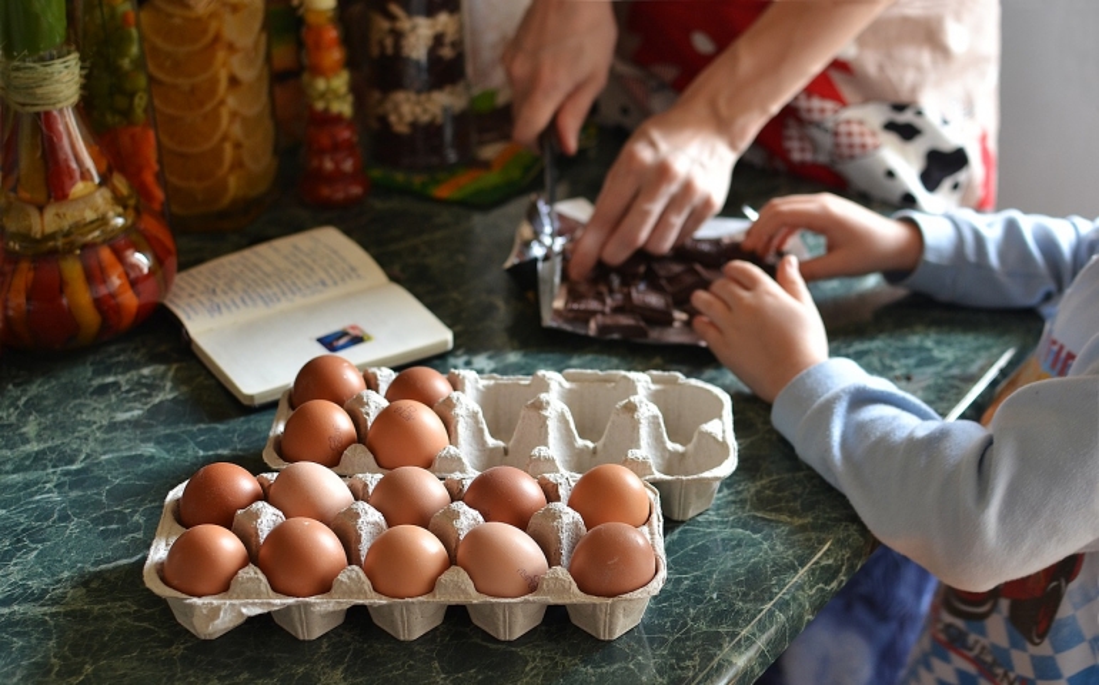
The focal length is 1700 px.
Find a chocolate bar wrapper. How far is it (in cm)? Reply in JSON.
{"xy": [640, 281], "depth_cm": 107.2}
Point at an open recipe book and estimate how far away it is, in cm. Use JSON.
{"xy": [299, 313], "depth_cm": 105.0}
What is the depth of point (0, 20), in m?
0.91
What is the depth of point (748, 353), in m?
0.98
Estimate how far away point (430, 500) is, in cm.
82.5
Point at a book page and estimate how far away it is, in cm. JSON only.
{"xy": [317, 334], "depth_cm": 102.9}
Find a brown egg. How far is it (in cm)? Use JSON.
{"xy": [501, 560], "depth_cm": 78.8}
